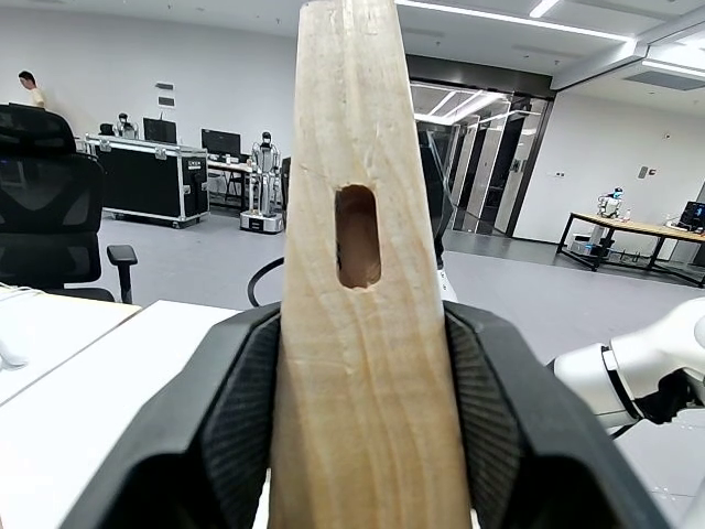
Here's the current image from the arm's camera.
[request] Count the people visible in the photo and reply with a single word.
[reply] One
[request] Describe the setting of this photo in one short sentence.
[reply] It is a bright indoor office or lab with white walls, a grey floor and robotic equipment.
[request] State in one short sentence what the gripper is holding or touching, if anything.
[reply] The gripper is holding a pale wooden piece with a slot in it.
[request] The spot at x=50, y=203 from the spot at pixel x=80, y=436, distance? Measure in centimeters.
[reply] 133.8 centimetres.
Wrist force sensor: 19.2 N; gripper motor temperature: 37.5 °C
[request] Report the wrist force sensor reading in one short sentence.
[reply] The wrist force sensor reads 19.2 N.
